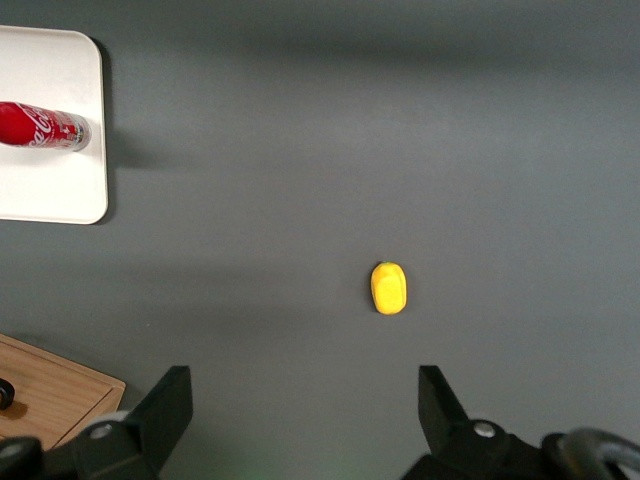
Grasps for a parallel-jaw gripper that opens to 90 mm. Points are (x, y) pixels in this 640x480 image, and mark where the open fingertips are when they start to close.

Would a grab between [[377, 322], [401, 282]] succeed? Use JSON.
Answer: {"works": false, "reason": "finger_hits_object"}

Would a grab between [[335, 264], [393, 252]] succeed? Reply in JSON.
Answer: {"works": false, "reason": "slips"}

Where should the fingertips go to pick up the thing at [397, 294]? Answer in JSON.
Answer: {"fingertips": [[364, 286], [410, 284]]}

